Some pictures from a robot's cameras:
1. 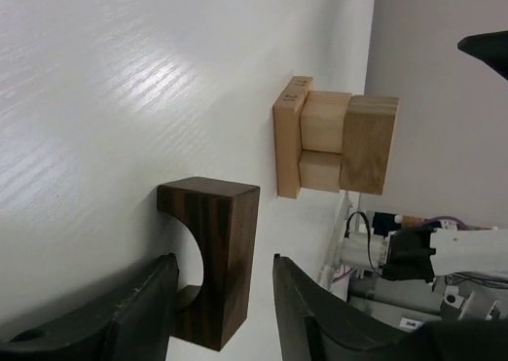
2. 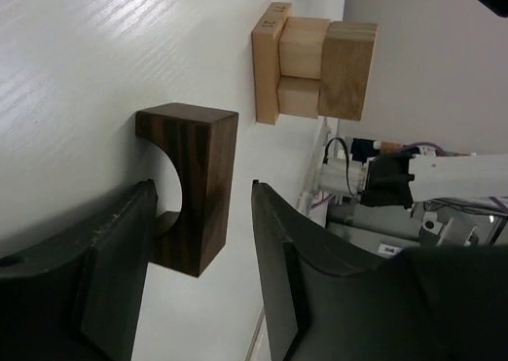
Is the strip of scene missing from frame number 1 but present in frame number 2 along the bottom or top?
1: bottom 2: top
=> 1
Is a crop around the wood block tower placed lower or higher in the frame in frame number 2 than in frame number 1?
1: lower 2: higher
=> 2
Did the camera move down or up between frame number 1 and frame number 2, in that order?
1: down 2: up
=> 1
